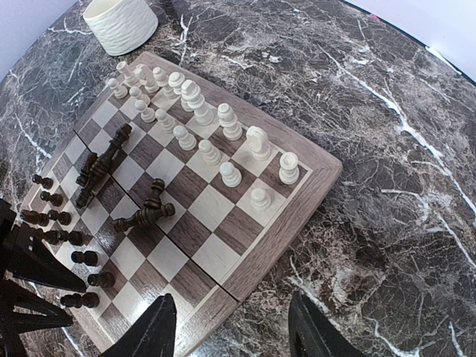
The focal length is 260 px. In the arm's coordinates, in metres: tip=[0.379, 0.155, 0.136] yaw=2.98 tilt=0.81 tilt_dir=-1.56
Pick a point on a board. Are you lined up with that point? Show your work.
Board: at (207, 254)
Where the gripper would land if lowered straight down: (255, 288)
Offset right in the image ≈ -0.039 m
Offset up in the image ≈ 0.028 m
Image right, in the arm's axes = (cos(yaw), sin(yaw)) = (cos(2.98), sin(2.98)) = (-0.987, 0.161)
Image up, in the arm's axes = (-sin(yaw), cos(yaw)) = (-0.161, -0.987)
Move = offset right * image right + offset up * image up = -0.039 * (-0.987, 0.161) + 0.028 * (-0.161, -0.987) = (0.034, -0.034) m
New position = tip + move = (0.379, 0.155) + (0.034, -0.034) = (0.413, 0.121) m
Length of the move = sqrt(0.034^2 + (-0.034)^2) = 0.048 m
Lined up (within 0.02 m)? 0.048 >= 0.02, so no
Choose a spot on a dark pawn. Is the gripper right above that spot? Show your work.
Dark pawn: at (47, 182)
Where the gripper would land if lowered straight down: (255, 288)
Offset right in the image ≈ -0.249 m
Offset up in the image ≈ 0.102 m
Image right, in the arm's axes = (cos(yaw), sin(yaw)) = (cos(2.98), sin(2.98)) = (-0.987, 0.161)
Image up, in the arm's axes = (-sin(yaw), cos(yaw)) = (-0.161, -0.987)
Move = offset right * image right + offset up * image up = -0.249 * (-0.987, 0.161) + 0.102 * (-0.161, -0.987) = (0.229, -0.141) m
New position = tip + move = (0.379, 0.155) + (0.229, -0.141) = (0.608, 0.014) m
Length of the move = sqrt(0.229^2 + (-0.141)^2) = 0.269 m
Lined up (within 0.02 m)? 0.269 >= 0.02, so no
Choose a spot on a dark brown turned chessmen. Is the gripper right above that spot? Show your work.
Dark brown turned chessmen: at (105, 280)
Where the gripper would land if lowered straight down: (255, 288)
Offset right in the image ≈ -0.135 m
Offset up in the image ≈ -0.001 m
Image right, in the arm's axes = (cos(yaw), sin(yaw)) = (cos(2.98), sin(2.98)) = (-0.987, 0.161)
Image up, in the arm's axes = (-sin(yaw), cos(yaw)) = (-0.161, -0.987)
Move = offset right * image right + offset up * image up = -0.135 * (-0.987, 0.161) + (-0.001) * (-0.161, -0.987) = (0.133, -0.021) m
New position = tip + move = (0.379, 0.155) + (0.133, -0.021) = (0.512, 0.134) m
Length of the move = sqrt(0.133^2 + (-0.021)^2) = 0.135 m
Lined up (within 0.02 m)? 0.135 >= 0.02, so no
